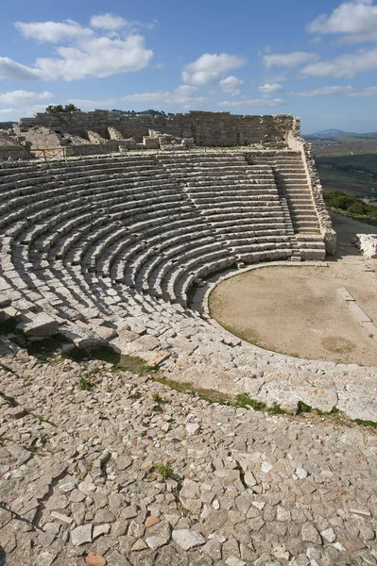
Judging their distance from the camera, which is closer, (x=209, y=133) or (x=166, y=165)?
(x=166, y=165)

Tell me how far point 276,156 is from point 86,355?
18.4 m

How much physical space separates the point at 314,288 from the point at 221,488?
10889 millimetres

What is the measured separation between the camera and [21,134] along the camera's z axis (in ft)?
74.6

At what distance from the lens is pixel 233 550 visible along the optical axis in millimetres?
3363

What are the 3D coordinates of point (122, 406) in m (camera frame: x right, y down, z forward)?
(-0.98, 1.82, 5.46)

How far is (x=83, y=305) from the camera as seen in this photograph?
28.6 feet

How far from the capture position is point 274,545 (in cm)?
344

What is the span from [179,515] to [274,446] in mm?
1614

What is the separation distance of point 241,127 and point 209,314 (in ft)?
64.4

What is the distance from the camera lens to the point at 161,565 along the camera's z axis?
10.4 ft

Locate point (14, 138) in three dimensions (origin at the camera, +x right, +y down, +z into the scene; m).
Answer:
(-9.69, -8.08, 20.56)

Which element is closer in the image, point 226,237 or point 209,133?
point 226,237

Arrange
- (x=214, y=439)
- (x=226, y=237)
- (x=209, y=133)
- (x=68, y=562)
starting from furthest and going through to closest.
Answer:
(x=209, y=133), (x=226, y=237), (x=214, y=439), (x=68, y=562)

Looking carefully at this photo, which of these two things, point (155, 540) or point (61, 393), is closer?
point (155, 540)

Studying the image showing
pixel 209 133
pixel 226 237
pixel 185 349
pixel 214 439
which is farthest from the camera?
pixel 209 133

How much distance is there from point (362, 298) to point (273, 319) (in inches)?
149

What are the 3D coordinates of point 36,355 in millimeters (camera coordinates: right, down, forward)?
(-2648, 1258, 6422)

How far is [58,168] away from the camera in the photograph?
53.0 ft

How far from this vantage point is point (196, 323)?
983cm

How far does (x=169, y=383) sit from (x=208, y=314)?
5.68 metres

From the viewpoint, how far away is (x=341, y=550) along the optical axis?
3396 millimetres

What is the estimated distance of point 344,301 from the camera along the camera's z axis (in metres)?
12.8
